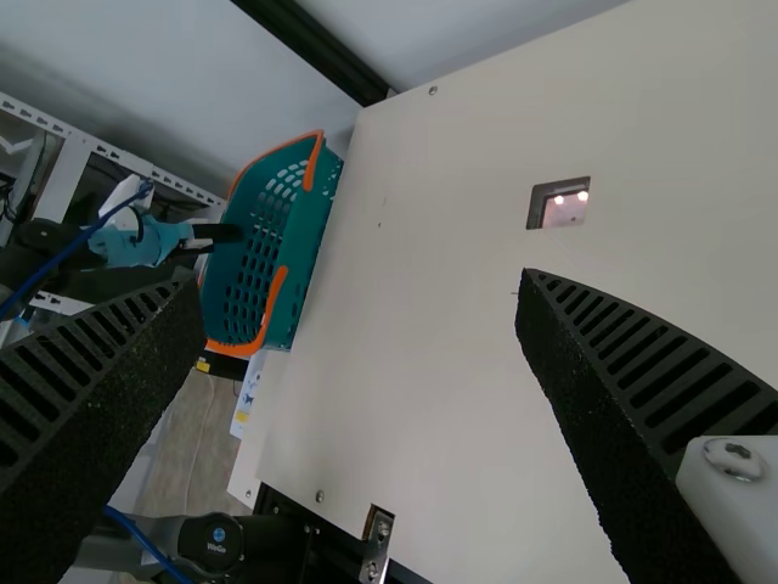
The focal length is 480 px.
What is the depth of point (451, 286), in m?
0.539
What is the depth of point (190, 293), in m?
0.110
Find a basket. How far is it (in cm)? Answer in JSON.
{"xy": [310, 243], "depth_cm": 74.4}
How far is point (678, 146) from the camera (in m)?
0.407
